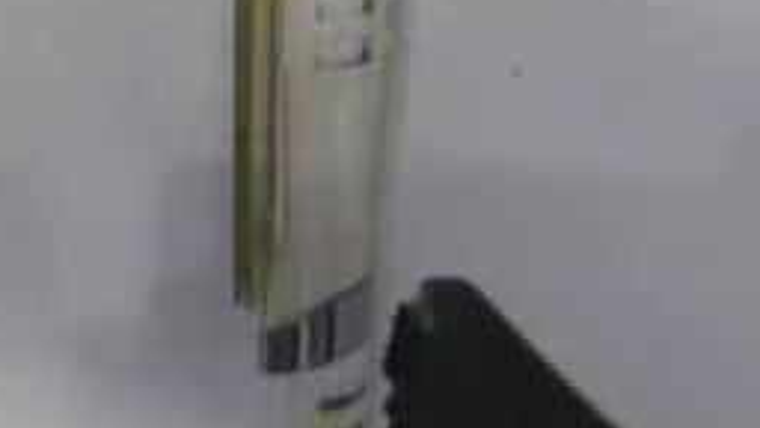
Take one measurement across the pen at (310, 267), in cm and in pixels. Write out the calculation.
Physical size ≈ 1.5 cm
Endpoints: (233, 262), (375, 272)
Size in the image = √((375 − 233)² + (272 − 262)²) = 142 px
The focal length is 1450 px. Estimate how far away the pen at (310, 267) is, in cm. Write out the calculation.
Depth = focal length × physical size ÷ size in the image = 1450 × 1.5 ÷ 142 = 15.3 cm
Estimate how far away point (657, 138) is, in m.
0.145
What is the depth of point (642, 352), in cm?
15.0
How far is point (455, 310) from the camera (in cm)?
11.0
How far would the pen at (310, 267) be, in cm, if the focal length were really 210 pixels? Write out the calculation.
Depth = focal length × physical size ÷ size in the image = 210 × 1.5 ÷ 142 = 2.2 cm
